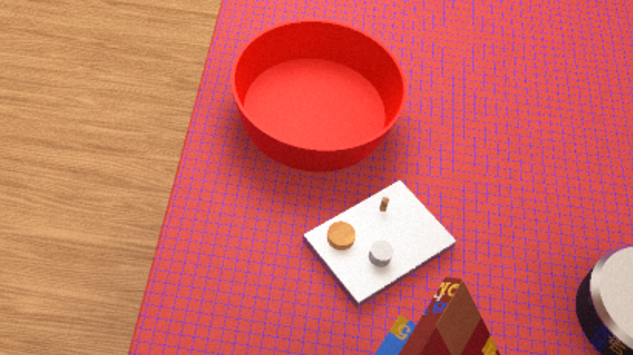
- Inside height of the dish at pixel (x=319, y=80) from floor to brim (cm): 3.4 centimeters
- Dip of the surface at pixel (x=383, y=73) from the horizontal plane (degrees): 76 deg
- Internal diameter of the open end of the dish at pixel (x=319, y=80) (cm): 12.9 centimeters
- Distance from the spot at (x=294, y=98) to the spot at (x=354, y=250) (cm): 14.7 centimeters
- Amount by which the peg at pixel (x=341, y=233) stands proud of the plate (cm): 0.6 centimeters
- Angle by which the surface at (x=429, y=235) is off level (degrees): 0 deg
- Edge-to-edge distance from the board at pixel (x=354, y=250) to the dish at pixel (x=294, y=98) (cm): 3.0 centimeters
